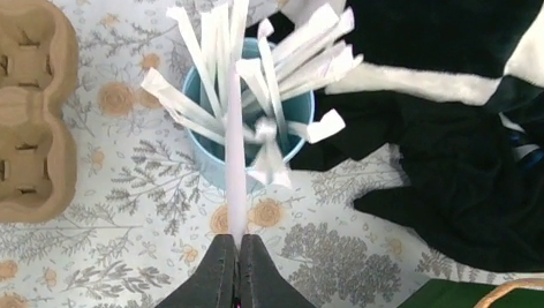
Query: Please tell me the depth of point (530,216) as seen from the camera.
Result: about 47 cm
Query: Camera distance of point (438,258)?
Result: about 53 cm
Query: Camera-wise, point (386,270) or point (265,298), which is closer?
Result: point (265,298)
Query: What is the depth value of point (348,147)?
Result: about 51 cm
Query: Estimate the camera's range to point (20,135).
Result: about 47 cm
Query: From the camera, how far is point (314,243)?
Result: about 52 cm
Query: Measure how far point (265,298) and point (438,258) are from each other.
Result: about 49 cm
